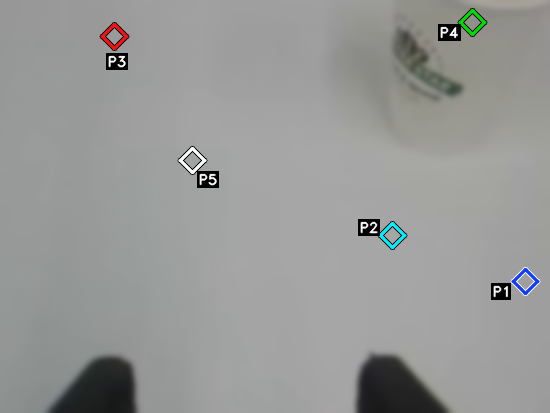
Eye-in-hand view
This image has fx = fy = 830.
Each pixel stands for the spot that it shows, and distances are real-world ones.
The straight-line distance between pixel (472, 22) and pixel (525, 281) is 131 mm.
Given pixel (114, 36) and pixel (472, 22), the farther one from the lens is pixel (114, 36).
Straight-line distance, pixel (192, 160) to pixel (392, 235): 117 mm.
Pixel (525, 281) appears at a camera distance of 424 mm.
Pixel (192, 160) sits 461 mm from the camera.
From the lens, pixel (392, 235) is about 437 mm away.
